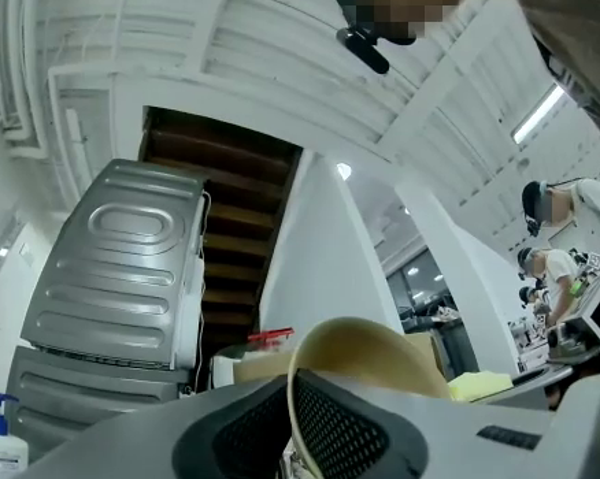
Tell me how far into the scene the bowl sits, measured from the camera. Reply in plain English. By my estimate, the bowl is 13 cm from the camera.
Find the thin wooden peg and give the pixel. I don't see any thin wooden peg in this image.
